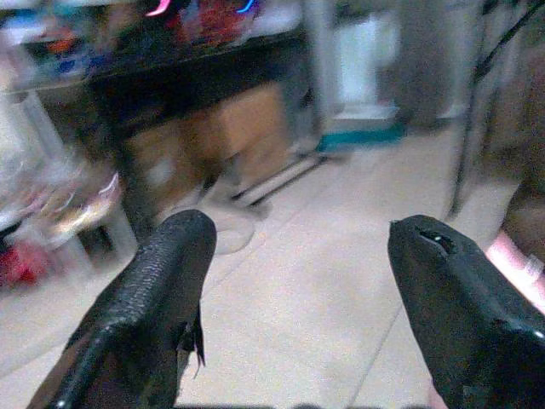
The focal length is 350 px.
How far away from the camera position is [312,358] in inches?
34.25

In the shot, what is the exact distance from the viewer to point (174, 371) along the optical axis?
0.071 m

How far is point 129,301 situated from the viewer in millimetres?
61

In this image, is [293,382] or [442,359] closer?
[442,359]

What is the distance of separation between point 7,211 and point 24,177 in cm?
24.0

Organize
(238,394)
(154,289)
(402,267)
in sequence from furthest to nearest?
(238,394) → (402,267) → (154,289)

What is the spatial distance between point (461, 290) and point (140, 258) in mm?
64

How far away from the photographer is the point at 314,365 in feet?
2.798

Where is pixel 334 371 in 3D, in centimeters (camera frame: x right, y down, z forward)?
(13.9, 40.1, 83.5)

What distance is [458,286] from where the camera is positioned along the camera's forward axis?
0.068 meters

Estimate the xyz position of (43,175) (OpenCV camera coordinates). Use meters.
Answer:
(-0.711, -0.086, 1.053)

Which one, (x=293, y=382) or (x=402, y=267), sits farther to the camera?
(x=293, y=382)

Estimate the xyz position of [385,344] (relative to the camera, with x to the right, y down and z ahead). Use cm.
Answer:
(27.2, 35.1, 86.8)

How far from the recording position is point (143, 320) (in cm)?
6.0

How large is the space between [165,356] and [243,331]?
3.136 ft

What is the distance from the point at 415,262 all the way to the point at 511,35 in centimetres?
126.0

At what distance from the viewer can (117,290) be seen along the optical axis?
2.48 inches

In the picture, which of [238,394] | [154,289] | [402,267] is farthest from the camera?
[238,394]

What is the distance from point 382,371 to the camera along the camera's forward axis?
0.815m

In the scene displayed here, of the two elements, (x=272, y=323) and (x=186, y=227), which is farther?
(x=272, y=323)

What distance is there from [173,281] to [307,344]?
911 mm

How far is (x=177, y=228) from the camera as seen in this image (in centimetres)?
8.1
